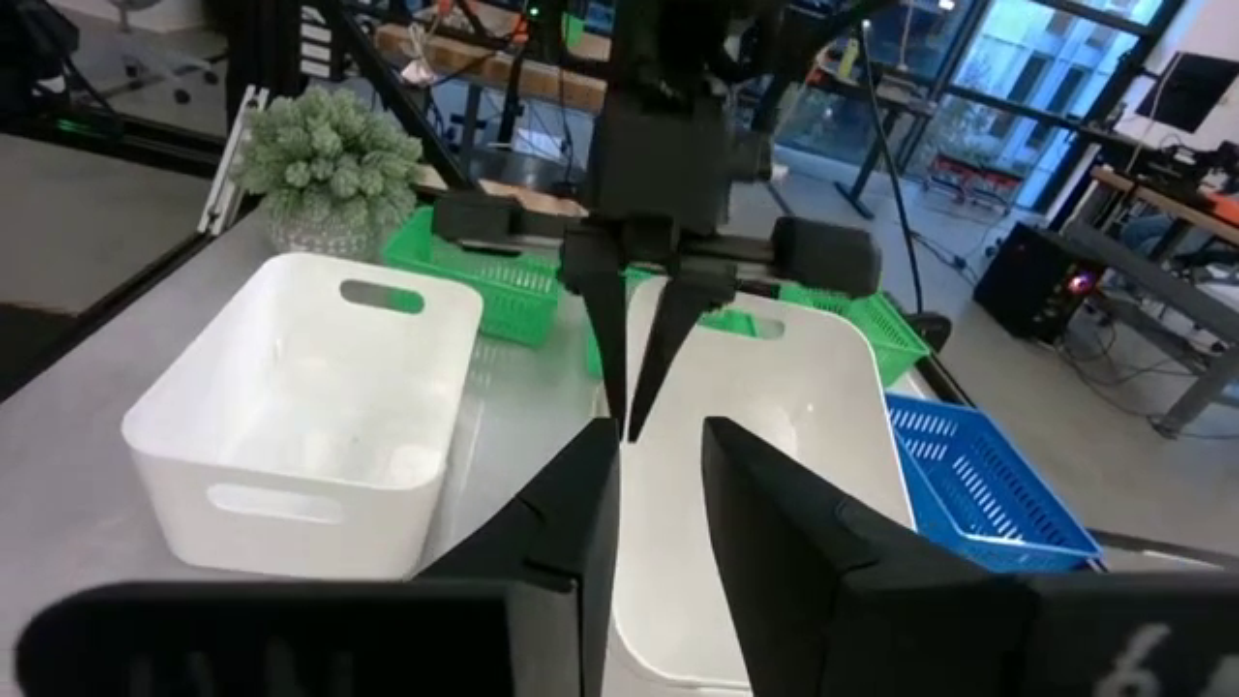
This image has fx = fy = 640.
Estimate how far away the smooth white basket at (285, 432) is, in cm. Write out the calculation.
Physical size ≈ 16.8 cm
Edge pixels: (153, 385), (446, 450)
Size in the image = √((446 − 153)² + (450 − 385)²) = 300 px
Distance from the camera = focal length × physical size ÷ size in the image = 640 × 16.8 ÷ 300 = 35.8 cm
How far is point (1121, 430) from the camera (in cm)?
278.6
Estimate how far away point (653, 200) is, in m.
0.247
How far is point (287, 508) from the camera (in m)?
0.282
